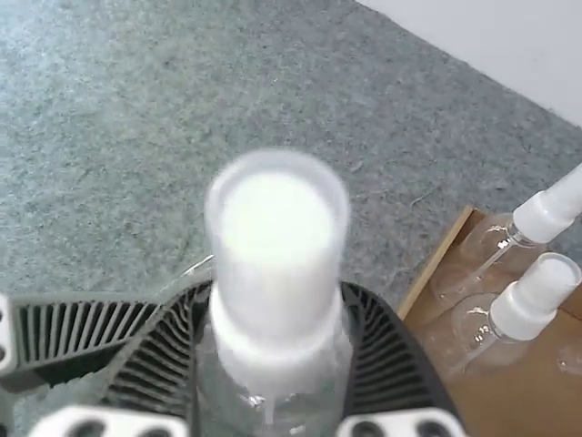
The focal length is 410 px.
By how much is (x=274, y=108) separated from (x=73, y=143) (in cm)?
21.5

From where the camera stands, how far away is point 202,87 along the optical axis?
0.481 meters

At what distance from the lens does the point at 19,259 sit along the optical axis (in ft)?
1.170

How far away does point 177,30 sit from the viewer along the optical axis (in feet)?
1.690

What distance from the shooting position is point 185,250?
1.204 ft

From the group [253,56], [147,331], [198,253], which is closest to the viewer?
[147,331]

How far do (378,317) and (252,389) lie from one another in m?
0.038

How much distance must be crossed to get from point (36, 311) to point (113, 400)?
0.073 m

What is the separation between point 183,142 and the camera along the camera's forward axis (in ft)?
1.430

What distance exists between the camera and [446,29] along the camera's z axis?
20.72 inches

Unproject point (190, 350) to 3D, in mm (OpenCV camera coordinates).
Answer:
(-25, 30, 95)

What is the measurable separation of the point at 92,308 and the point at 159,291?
21.6 cm

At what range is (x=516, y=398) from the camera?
0.331 meters

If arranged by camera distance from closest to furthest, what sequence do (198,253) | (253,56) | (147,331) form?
(147,331) → (198,253) → (253,56)

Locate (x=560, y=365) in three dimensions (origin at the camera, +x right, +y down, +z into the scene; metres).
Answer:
(0.221, 0.123, 0.347)

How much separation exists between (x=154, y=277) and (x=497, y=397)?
0.301 meters

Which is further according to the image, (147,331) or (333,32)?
(333,32)

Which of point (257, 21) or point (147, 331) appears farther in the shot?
point (257, 21)

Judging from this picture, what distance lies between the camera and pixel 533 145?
1.572ft

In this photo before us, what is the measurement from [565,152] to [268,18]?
1.324 feet

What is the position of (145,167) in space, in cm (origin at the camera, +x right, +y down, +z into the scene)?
(-15.4, -5.3, 41.2)

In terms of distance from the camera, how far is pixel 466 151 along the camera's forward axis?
1.547ft
